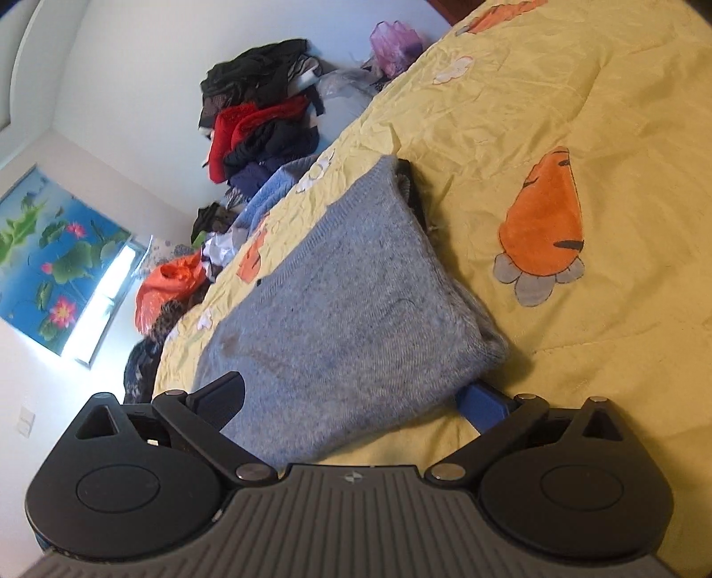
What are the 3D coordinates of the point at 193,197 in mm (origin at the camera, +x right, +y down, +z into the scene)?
(-1410, -904, 2634)

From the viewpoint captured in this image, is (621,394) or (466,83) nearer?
(621,394)

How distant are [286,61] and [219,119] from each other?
0.59 m

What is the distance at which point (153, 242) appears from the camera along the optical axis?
7.226ft

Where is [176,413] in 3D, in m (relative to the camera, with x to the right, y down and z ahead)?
(-0.046, 0.030, 0.074)

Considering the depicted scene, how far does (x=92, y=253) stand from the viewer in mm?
1983

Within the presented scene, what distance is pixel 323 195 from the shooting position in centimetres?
44.3

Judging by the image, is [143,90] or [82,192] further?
[82,192]

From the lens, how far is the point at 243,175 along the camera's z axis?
158.1cm

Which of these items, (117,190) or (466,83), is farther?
(117,190)

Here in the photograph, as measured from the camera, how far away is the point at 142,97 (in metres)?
1.86

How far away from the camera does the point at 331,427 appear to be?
17.5cm

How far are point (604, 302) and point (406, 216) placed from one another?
133mm

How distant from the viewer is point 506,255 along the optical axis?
15.4cm

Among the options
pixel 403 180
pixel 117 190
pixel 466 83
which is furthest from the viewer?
pixel 117 190

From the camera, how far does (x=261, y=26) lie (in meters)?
1.55

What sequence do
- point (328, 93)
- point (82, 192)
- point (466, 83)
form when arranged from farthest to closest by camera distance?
point (82, 192) > point (328, 93) > point (466, 83)

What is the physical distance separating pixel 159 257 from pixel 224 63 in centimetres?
141.9

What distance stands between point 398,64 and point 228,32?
1.19 m

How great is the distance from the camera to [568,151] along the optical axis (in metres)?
0.14

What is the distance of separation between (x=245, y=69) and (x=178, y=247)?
4.570ft

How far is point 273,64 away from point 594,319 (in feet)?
6.88

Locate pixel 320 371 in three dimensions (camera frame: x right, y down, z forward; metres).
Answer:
(-0.019, 0.046, 0.204)
